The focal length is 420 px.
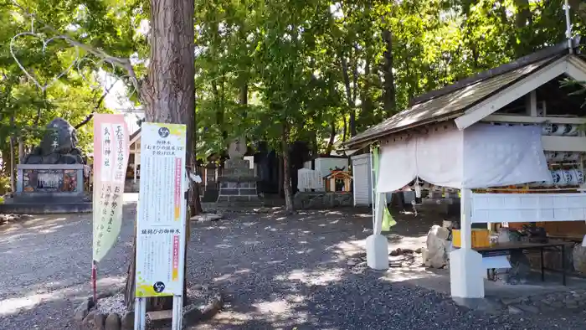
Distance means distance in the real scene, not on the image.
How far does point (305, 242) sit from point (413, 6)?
8.71 metres

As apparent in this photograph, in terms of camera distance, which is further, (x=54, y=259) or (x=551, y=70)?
(x=54, y=259)

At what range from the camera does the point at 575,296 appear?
641 centimetres

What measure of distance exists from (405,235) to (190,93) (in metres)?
9.23

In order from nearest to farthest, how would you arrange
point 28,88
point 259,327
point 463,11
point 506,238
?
point 259,327 → point 506,238 → point 463,11 → point 28,88

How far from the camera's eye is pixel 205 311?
5.92 meters

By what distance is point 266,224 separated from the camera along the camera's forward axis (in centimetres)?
1608

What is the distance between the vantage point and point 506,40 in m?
14.2

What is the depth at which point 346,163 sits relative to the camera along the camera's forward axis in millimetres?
25422

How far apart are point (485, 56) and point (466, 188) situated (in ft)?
41.4

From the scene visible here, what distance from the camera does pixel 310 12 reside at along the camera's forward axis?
472 inches

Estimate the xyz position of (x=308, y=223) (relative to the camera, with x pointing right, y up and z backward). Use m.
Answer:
(0.60, -2.26, -16.39)

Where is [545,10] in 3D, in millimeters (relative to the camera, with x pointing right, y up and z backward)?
(6616, 4049, -11039)

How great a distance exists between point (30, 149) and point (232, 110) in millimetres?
13904

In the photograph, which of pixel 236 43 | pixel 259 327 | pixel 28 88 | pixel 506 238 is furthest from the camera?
pixel 28 88

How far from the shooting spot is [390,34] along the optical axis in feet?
64.1

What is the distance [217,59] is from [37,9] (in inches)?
238

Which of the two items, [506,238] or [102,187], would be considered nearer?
[102,187]

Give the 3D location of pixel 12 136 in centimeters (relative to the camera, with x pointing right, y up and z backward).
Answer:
(-1338, 138, -2012)

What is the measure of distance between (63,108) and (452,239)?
25093mm

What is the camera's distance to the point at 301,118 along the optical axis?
19219 millimetres

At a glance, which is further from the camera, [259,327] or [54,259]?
[54,259]

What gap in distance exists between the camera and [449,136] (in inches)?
267
